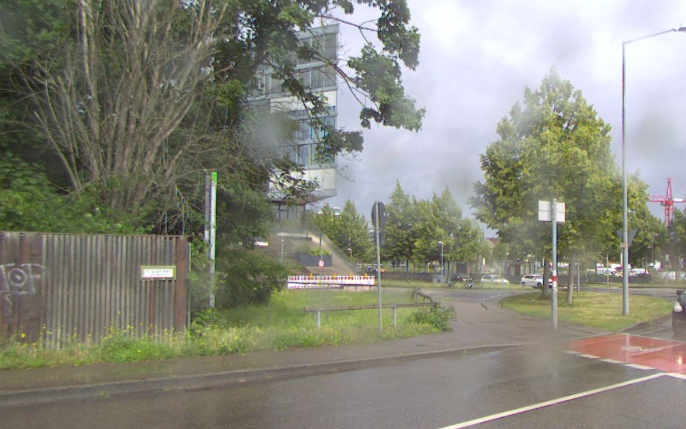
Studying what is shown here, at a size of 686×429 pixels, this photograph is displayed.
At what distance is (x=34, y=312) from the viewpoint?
32.9 feet

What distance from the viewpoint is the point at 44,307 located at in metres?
10.1

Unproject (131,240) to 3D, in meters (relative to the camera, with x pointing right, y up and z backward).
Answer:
(-3.71, -0.45, -10.83)

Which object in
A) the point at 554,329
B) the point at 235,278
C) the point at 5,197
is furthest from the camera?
the point at 235,278

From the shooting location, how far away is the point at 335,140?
16.6m

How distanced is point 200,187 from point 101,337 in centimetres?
408

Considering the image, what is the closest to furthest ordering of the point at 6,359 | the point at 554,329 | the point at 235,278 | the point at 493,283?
the point at 6,359 < the point at 554,329 < the point at 235,278 < the point at 493,283

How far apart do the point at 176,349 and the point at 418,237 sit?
5977cm

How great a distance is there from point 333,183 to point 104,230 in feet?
189

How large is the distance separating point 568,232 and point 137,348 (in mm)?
20123

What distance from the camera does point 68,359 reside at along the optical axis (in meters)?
9.62

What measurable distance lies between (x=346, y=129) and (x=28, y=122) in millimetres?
7783

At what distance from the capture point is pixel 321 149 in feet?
55.2

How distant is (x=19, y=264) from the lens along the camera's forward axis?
1002 cm

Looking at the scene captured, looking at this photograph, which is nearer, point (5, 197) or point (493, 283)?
point (5, 197)

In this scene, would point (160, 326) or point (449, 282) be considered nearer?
point (160, 326)

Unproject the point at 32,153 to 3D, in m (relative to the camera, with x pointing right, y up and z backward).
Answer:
(-6.73, 1.25, -13.71)

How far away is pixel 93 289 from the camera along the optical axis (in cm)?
1047

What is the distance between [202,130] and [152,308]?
16.3ft

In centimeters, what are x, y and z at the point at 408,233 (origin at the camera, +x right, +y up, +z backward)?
(863, -237, -7599)

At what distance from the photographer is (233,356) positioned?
34.5 ft

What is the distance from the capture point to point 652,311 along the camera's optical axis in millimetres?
18652

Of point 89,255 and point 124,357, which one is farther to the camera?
point 89,255
